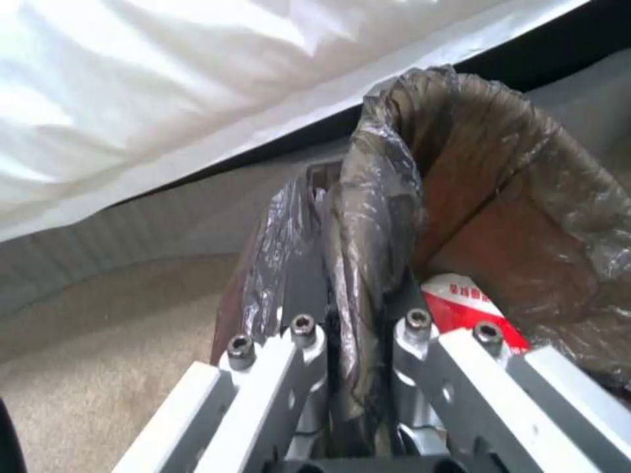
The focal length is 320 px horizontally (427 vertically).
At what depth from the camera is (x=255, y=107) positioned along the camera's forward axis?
307 millimetres

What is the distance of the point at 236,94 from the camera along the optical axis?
0.295 meters

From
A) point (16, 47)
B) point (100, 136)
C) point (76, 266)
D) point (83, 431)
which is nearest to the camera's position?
point (16, 47)

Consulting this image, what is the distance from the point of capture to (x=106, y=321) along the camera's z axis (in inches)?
24.83

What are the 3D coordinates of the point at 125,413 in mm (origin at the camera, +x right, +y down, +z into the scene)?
(-318, 219, 530)

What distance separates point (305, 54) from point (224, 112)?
0.287 feet

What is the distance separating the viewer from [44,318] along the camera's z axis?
2.123ft

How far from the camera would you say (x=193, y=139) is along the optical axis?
1.048ft

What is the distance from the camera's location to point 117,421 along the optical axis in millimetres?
525

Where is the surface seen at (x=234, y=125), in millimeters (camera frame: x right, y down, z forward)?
(-80, -85, 316)

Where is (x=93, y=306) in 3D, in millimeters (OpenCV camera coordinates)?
(-457, 104, 652)

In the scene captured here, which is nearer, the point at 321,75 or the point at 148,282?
the point at 321,75

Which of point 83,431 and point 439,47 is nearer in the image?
point 439,47

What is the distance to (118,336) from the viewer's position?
61.0 cm

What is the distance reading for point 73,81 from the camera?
0.265 meters

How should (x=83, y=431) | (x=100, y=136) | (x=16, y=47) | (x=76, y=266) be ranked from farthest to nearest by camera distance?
(x=76, y=266) → (x=83, y=431) → (x=100, y=136) → (x=16, y=47)

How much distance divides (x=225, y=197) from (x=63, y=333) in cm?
40.3

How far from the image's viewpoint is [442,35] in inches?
11.48

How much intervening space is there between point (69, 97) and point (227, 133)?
5.25 inches

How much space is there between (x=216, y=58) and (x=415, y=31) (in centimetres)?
17.5

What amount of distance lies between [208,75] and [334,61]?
113 millimetres

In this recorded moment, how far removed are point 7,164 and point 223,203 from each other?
291 millimetres

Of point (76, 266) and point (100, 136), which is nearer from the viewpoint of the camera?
point (100, 136)
